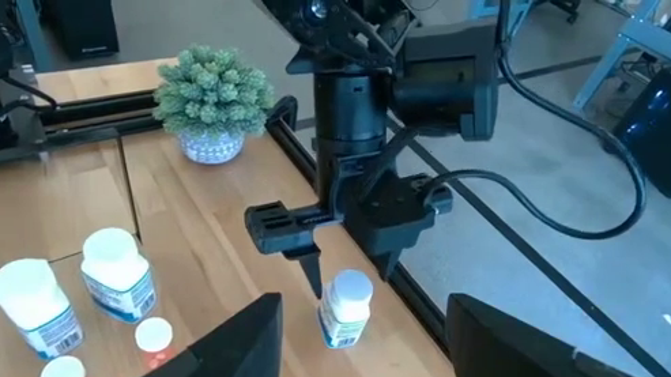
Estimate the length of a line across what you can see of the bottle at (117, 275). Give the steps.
True size ≈ 5.5 cm
Endpoints: (89, 289), (147, 262)
Size in pixels = √((147 - 89)² + (289 - 262)²) = 64 px
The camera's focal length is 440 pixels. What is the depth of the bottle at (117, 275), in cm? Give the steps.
Distance from the camera = focal length × true size / size in pixels = 440 × 5.5 / 64 = 37.8 cm
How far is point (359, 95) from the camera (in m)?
0.314
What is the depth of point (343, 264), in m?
0.550
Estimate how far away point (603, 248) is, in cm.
199.4
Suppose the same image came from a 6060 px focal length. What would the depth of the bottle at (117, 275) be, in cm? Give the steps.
Distance from the camera = focal length × true size / size in pixels = 6060 × 5.5 / 64 = 520.8 cm
